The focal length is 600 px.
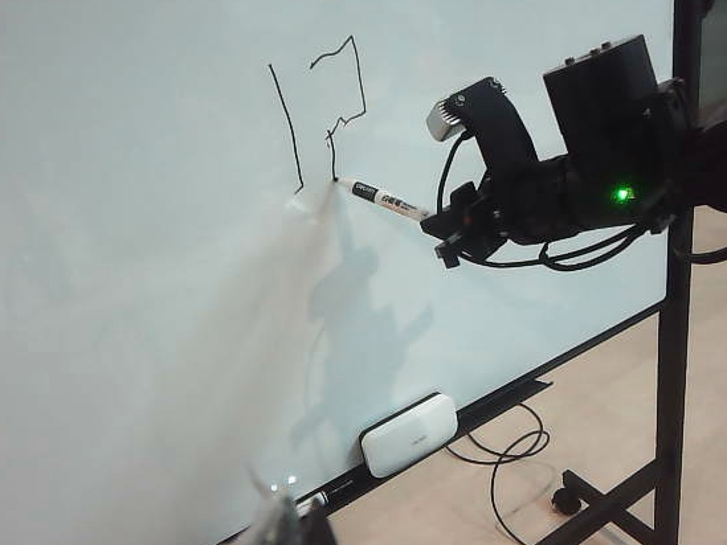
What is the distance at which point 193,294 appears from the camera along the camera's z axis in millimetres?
573

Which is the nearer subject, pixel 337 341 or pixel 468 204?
pixel 468 204

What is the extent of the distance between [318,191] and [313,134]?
56mm

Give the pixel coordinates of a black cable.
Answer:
(501, 457)

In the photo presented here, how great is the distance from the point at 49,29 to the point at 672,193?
0.455m

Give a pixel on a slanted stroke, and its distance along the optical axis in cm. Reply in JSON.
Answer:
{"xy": [290, 125], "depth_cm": 57.1}

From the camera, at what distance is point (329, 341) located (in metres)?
0.663

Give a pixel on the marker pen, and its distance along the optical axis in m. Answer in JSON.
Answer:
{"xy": [386, 201], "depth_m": 0.580}

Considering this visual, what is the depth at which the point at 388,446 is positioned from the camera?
718 mm

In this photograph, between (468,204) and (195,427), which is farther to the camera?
(195,427)

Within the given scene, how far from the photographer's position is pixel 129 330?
55.3 cm

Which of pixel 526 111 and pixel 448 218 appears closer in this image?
pixel 448 218

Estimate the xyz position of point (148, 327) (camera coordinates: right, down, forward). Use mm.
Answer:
(-201, 52, 562)

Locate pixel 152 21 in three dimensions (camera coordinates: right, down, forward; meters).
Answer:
(-0.171, -0.204, 0.491)

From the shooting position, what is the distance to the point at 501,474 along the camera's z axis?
5.244ft

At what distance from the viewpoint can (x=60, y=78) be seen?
471 mm

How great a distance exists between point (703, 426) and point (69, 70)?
169.6 cm

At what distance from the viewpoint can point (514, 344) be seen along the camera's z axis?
2.659 feet

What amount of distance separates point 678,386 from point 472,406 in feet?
1.500

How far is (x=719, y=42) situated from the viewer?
3.058 metres
